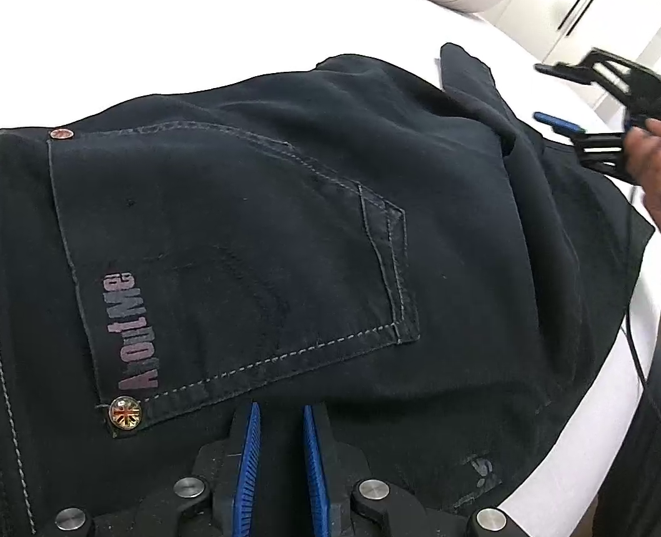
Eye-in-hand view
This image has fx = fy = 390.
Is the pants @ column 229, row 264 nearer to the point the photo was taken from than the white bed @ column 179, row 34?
yep
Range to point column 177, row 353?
11.4 centimeters
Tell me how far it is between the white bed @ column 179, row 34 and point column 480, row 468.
40.9 centimeters
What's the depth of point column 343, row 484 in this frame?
7.8 centimeters
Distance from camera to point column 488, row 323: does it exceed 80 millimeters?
yep
